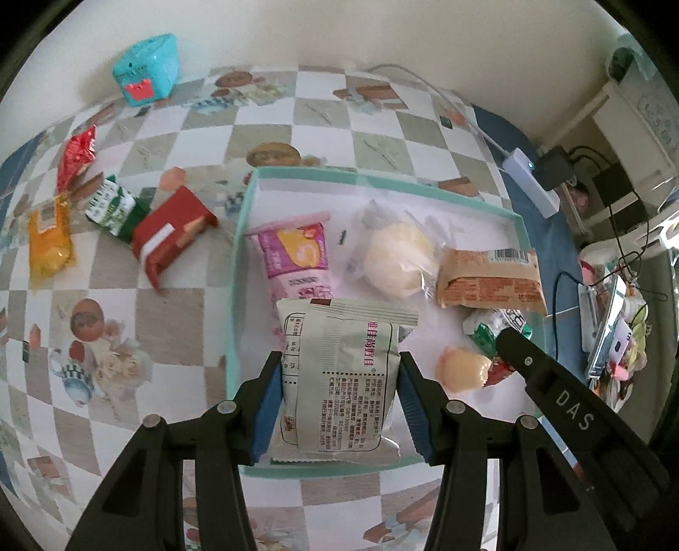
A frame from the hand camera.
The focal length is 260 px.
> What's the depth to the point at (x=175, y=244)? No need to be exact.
around 167 millimeters
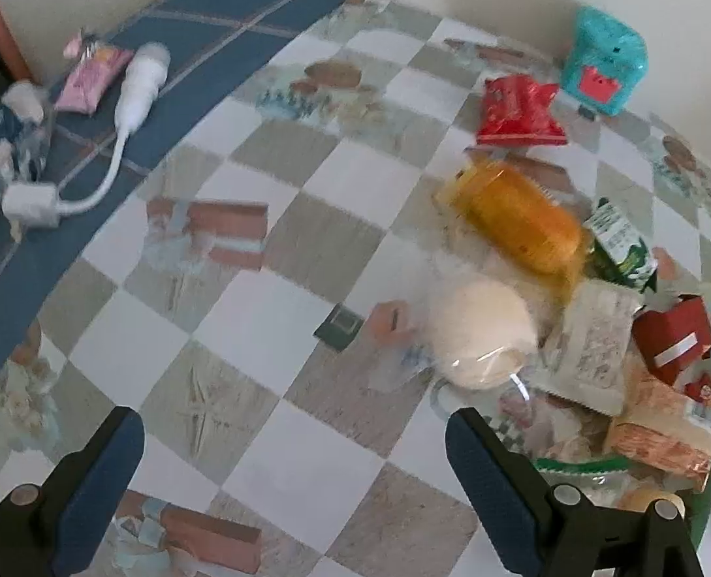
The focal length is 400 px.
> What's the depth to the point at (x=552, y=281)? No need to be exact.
around 238 millimeters
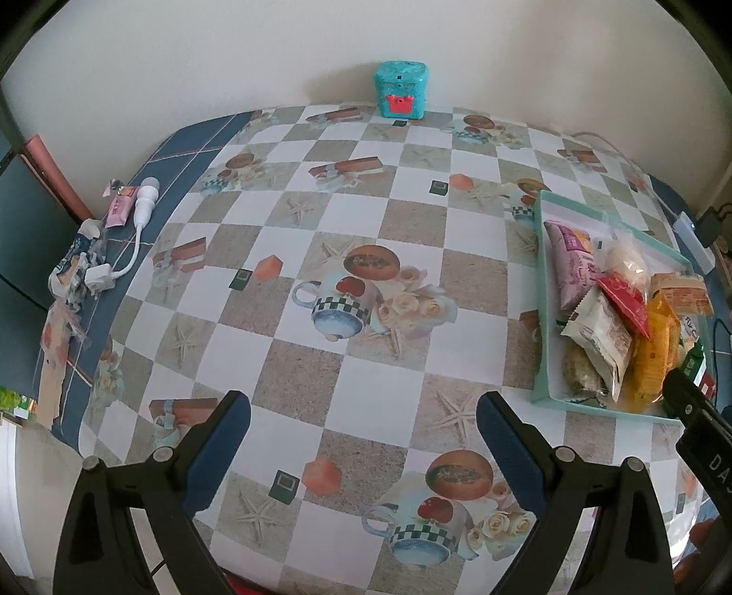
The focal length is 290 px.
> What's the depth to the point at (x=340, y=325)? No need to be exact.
around 243 millimeters
